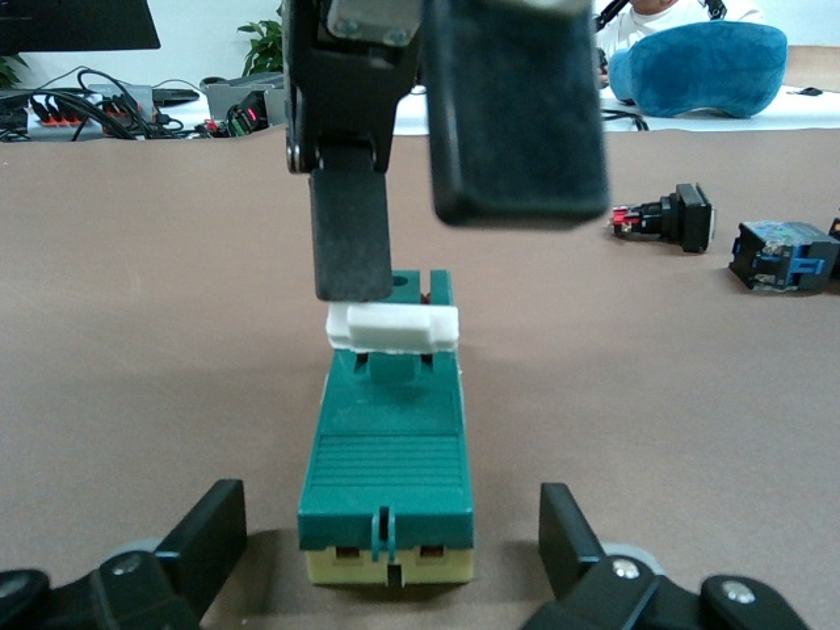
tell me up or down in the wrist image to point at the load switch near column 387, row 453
Up

